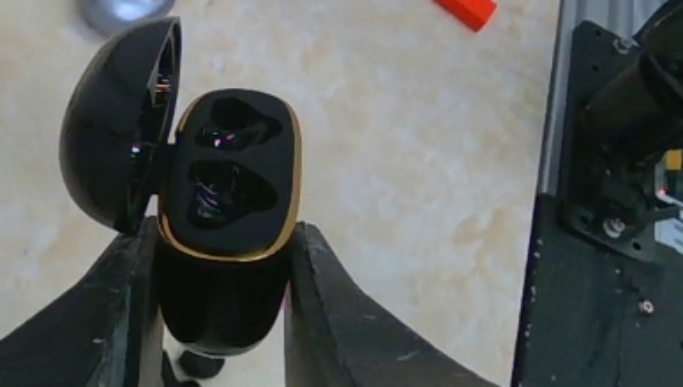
> What depth does the camera see the spot at pixel (438, 110) at, in inches? No need to be exact.
21
> Does the spot at pixel (263, 145) lie beyond 11 inches of the camera? Answer yes or no.
no
> What's the camera's distance to the spot at pixel (147, 197), in inches? No need to be exact.
5
